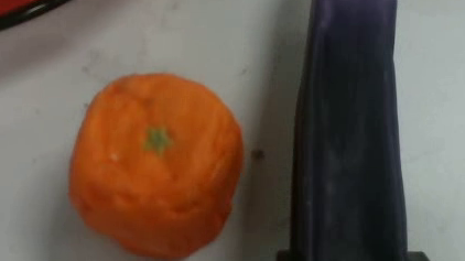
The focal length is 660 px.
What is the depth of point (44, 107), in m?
0.26
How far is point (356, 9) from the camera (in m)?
0.21
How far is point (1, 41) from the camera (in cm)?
26.8
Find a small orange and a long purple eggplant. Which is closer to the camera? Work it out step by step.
Small orange: at (158, 156), depth ≈ 20.6 cm
Long purple eggplant: at (348, 224), depth ≈ 17.7 cm
Depths: 17.7 < 20.6
Closer: long purple eggplant
